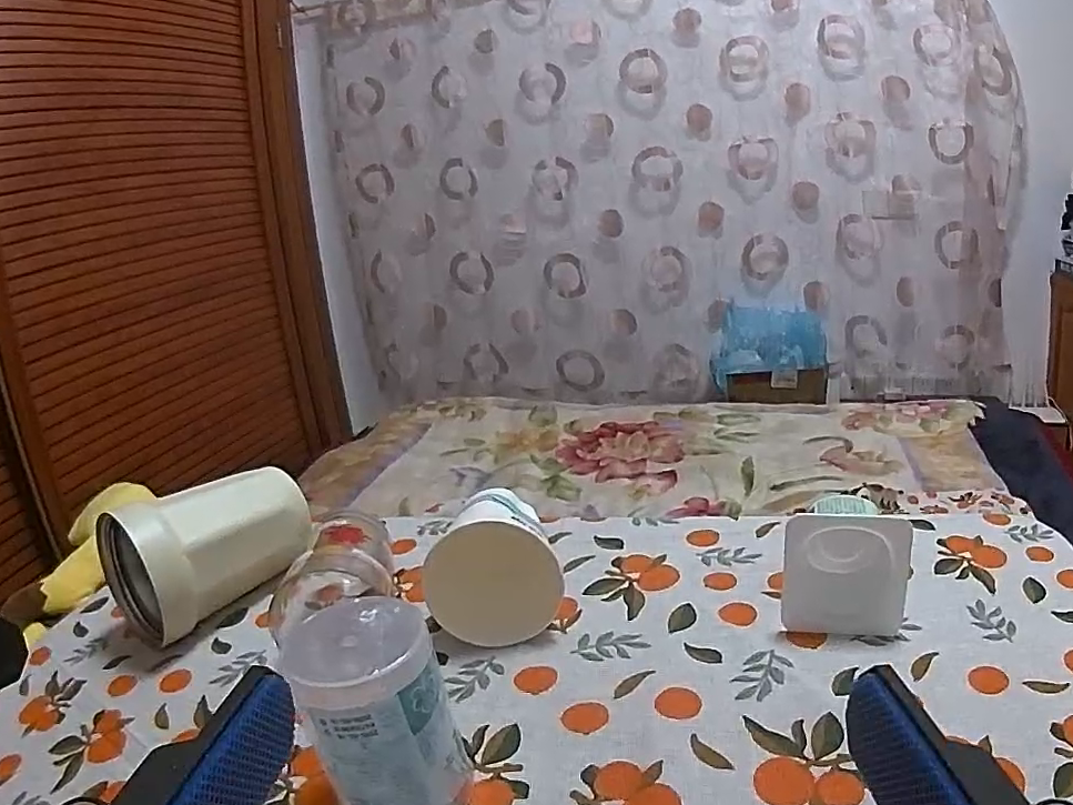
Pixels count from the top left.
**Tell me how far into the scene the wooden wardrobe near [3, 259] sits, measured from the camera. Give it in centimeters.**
I'd estimate 66.9 cm.

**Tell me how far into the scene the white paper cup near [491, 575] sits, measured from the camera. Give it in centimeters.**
I'd estimate 33.6 cm.

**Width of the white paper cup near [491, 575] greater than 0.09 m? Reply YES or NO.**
NO.

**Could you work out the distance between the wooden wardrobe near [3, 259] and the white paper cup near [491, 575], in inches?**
35.3 in or so.

